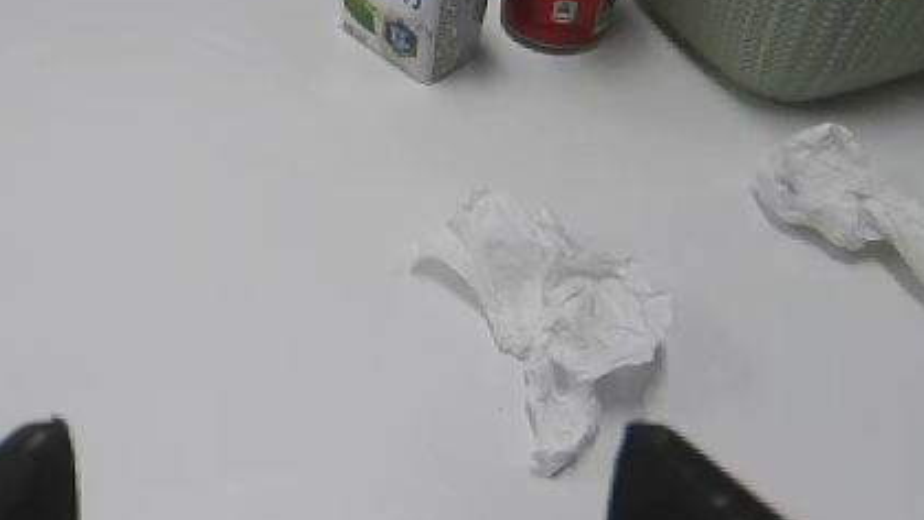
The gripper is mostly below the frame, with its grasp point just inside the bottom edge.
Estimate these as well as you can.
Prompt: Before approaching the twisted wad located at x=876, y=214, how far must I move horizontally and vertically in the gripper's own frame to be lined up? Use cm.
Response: 22.6 to the right / 8.4 down

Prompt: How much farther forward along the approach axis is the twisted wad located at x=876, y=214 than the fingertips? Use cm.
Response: 32.5

